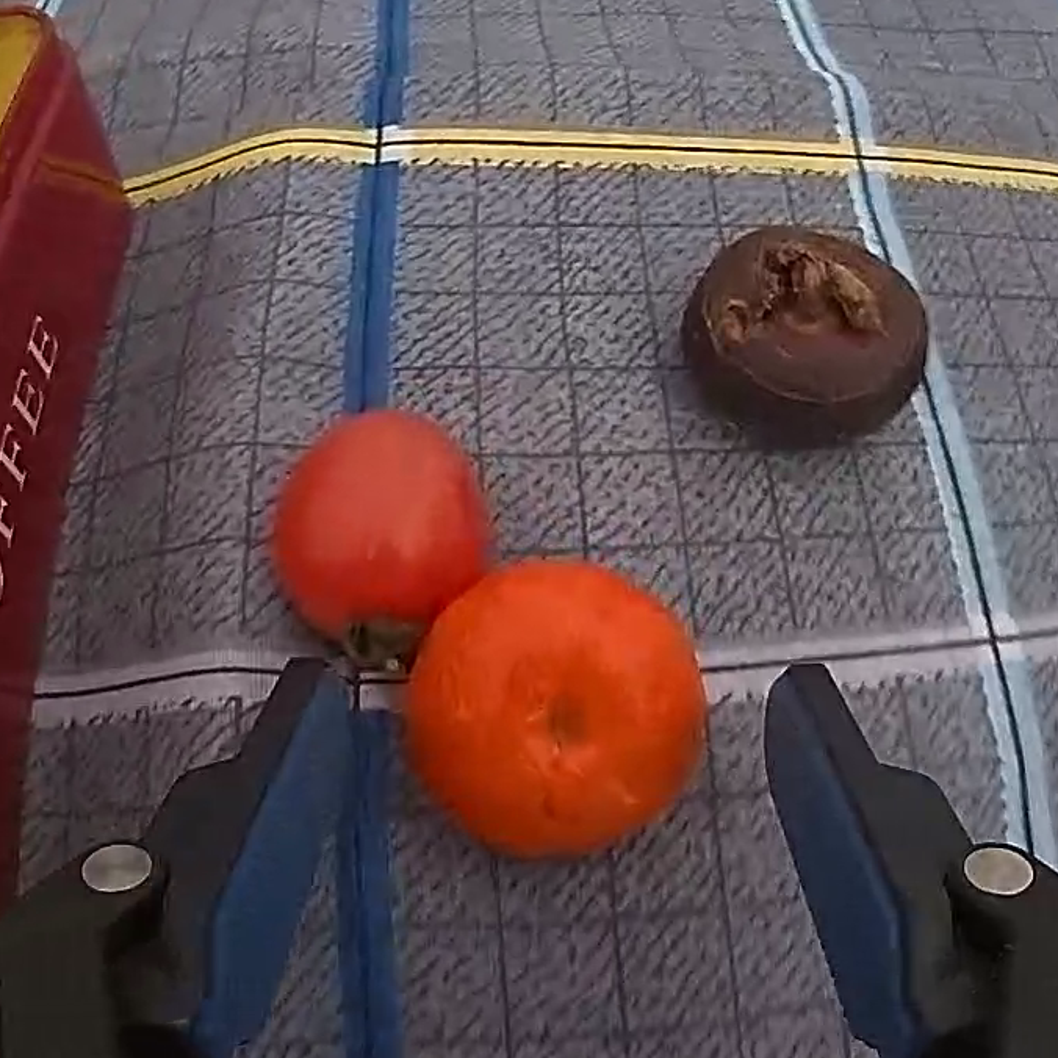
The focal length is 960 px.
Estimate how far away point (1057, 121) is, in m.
0.215
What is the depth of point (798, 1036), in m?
0.115
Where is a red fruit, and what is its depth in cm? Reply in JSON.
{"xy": [379, 526], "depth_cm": 12.4}
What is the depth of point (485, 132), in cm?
19.8
